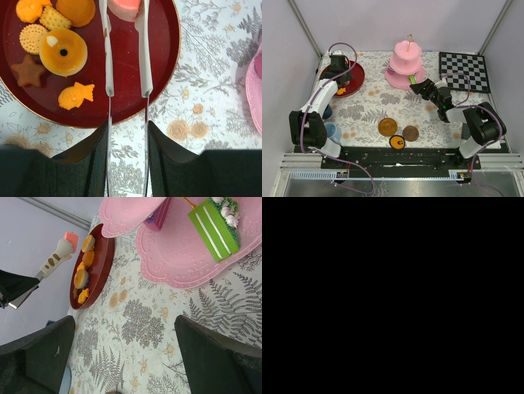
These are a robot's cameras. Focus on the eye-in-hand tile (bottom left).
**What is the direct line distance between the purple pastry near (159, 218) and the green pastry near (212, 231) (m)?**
0.145 meters

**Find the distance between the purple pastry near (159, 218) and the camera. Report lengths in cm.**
33.1 centimeters

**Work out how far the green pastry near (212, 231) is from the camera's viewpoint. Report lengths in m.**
0.211 meters

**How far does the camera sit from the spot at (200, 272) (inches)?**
9.4 inches

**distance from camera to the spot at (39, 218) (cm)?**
71.9 centimeters

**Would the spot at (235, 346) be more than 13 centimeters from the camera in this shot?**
no

